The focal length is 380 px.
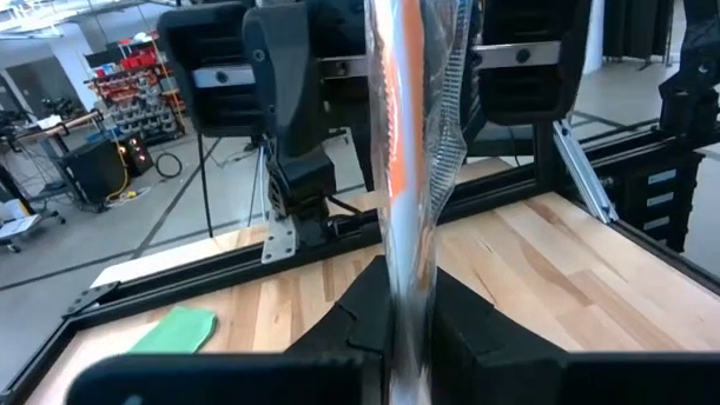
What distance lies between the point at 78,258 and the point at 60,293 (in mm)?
501

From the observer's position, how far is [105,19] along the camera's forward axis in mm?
4464

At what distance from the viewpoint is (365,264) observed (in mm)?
517

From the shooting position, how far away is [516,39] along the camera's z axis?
0.165 metres

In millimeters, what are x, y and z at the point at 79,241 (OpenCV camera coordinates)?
(-2360, 333, 3225)

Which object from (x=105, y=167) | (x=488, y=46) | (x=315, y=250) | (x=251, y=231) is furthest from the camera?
(x=105, y=167)

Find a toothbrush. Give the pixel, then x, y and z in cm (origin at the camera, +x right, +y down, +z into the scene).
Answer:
(407, 145), at (1.0, -1.2, 7.7)

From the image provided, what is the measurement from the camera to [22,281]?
9.113 feet

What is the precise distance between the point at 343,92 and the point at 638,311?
34.4cm

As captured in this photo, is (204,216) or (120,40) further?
(120,40)

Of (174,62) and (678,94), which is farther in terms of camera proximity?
(678,94)

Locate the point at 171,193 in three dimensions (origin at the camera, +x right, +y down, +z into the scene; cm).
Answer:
(-184.6, -8.5, 376.2)

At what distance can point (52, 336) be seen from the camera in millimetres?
518

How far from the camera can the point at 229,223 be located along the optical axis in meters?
2.885

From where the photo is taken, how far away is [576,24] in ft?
0.506

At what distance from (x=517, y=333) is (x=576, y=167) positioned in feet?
1.705

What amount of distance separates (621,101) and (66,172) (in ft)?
16.460

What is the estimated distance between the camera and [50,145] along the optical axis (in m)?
3.727
